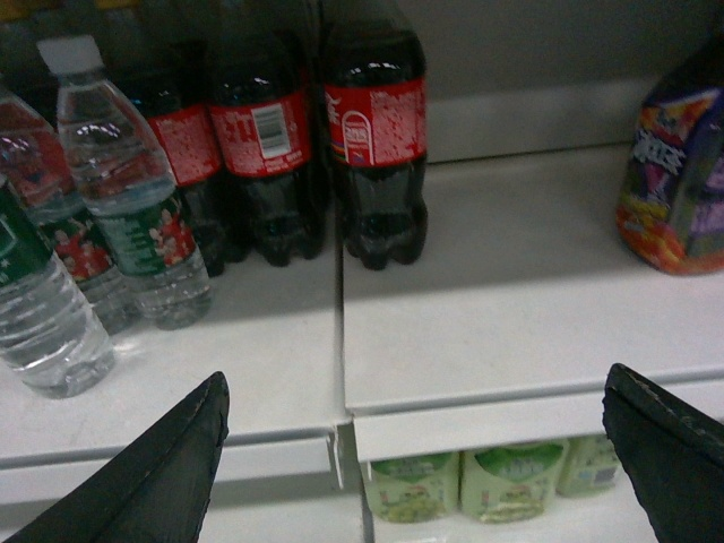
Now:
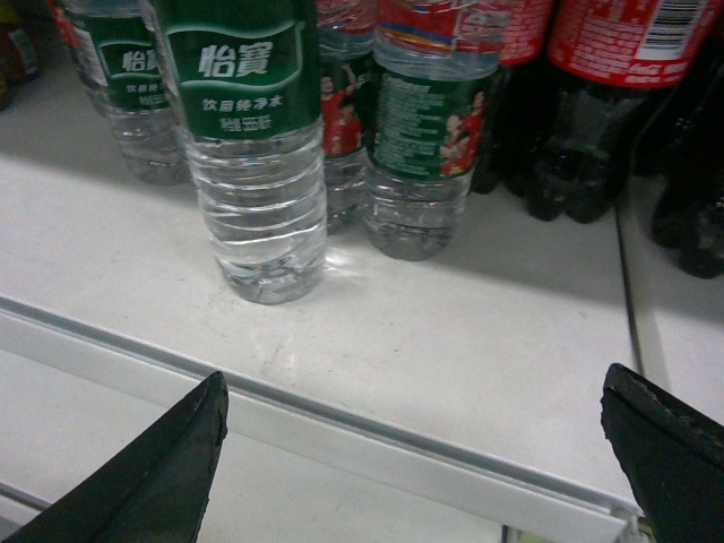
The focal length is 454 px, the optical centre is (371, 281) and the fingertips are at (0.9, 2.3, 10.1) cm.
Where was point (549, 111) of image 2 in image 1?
[245, 199]
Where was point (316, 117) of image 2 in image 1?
[46, 260]
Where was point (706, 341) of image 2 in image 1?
[373, 310]
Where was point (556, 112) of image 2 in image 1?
[250, 198]
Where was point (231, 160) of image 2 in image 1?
out of view
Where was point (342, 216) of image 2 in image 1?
[126, 314]
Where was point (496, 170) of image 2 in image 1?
[237, 244]
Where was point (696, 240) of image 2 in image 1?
[364, 249]
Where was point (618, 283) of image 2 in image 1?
[330, 292]
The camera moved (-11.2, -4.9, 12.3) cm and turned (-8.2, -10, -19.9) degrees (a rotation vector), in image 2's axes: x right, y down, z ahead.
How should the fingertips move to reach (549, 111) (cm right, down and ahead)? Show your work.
Match in image 1: (245, 199)
Lens distortion: small
Without the rotation = (245, 199) rotated by (8.2, 10, 19.9) degrees = (369, 108)
Disparity in x = 369 − 549 = -180 px
Pixels from centre = 369 − 371 = -2 px
Depth = (focal length × move right − pixels from centre × move ahead) / disparity = (454 × (-11.2) − (-2) × 12.3) / (-180) = (-5084.8 − (-24.6)) / (-180) = -5060.2 / (-180) = 28.1 cm
Right of the camera ≈ 11.1 cm
Down from the camera ≈ -10.7 cm
From the fingertips = (right, down, depth) − fingertips = (11.1, -10.7, 28.1) − (0.9, 2.3, 10.1) = (10.2, -13.0, 18.0) cm
Between the fingers? no
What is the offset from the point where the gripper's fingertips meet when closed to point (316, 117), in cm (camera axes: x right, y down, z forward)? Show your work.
Match in image 1: (46, 260)
Lens distortion: small
Without the rotation = (46, 260) rotated by (8.2, 10, 19.9) degrees = (179, 110)
Disparity in x = 179 − 316 = -137 px
Pixels from centre = 179 − 371 = -192 px
Depth = (focal length × move right − pixels from centre × move ahead) / disparity = (454 × (-11.2) − (-192) × 12.3) / (-137) = (-5084.8 − (-2361.6)) / (-137) = -2723.2 / (-137) = 19.9 cm
Right of the camera = (x − centre x) × depth / focal length = (316 − 371) × 19.9 / 454 = -2.4 cm
Down from the camera = (y − centre y) × depth / focal length = (117 − 281) × 19.9 / 454 = -7.2 cm
From the fingertips = (right, down, depth) − fingertips = (-2.4, -7.2, 19.9) − (0.9, 2.3, 10.1) = (-3.3, -9.5, 9.8) cm
Between the fingers? no
